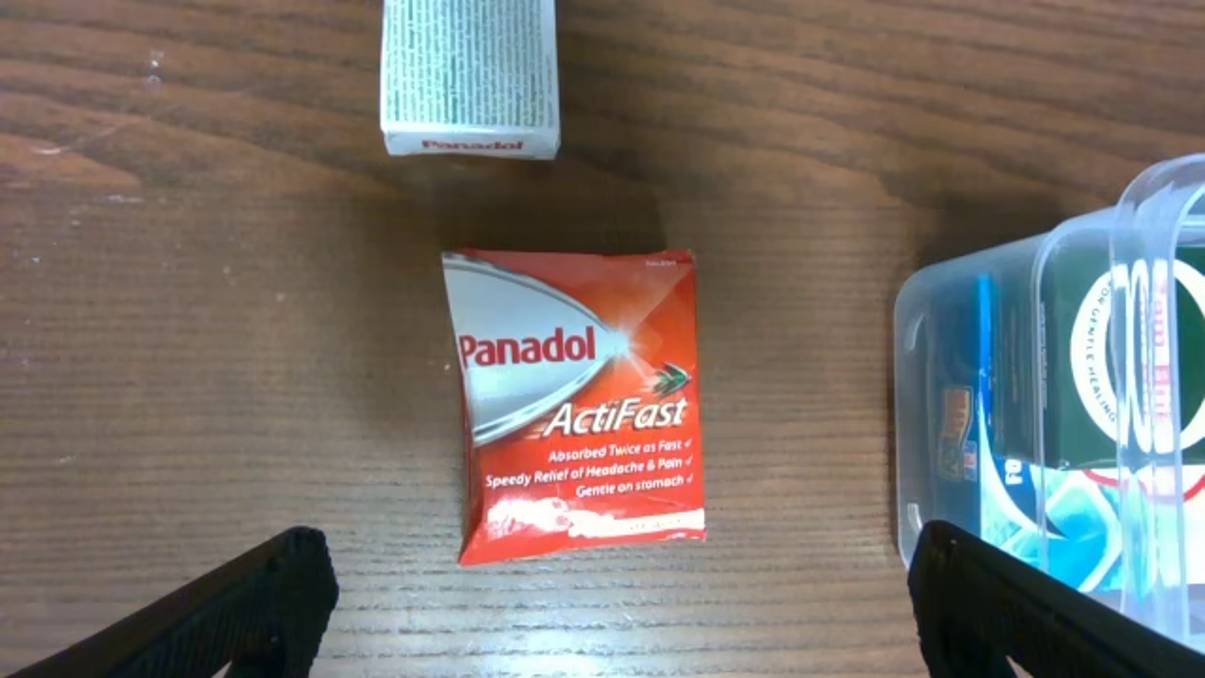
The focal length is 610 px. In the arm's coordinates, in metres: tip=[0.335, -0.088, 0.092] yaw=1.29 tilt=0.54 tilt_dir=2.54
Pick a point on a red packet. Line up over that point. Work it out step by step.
Red packet: pixel (571, 321)
Spot straight below the gripper: (557, 484)
Offset right in the picture ≈ 0.002 m
Offset up in the picture ≈ 0.042 m
Picture right, in the arm's axes = (cos(yaw), sin(yaw)) = (cos(1.29), sin(1.29)) = (0.277, 0.961)
Picture up, in the arm's axes = (-sin(yaw), cos(yaw)) = (-0.961, 0.277)
Move = offset right · picture right + offset up · picture up = 0.002 · (0.277, 0.961) + 0.042 · (-0.961, 0.277) = (-0.040, 0.014) m
Target = tip + move = (0.335, -0.088) + (-0.040, 0.014) = (0.295, -0.074) m
Distance to move = √((-0.040)² + 0.014²) = 0.042 m
Lined up before moving (within 0.02 m)? 0.042 ≥ 0.02, so no
